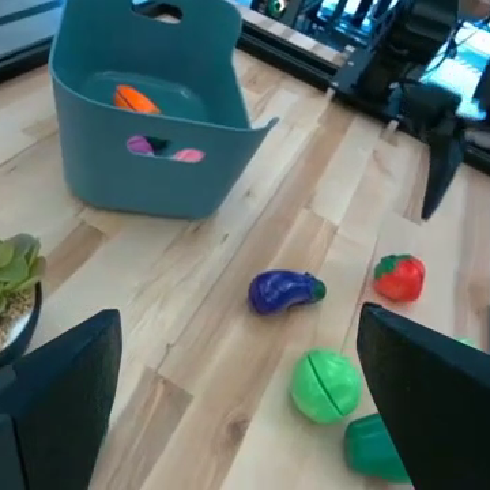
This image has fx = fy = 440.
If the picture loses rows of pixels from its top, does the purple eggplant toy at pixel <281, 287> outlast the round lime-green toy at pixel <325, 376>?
no
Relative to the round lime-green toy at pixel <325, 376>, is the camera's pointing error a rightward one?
no
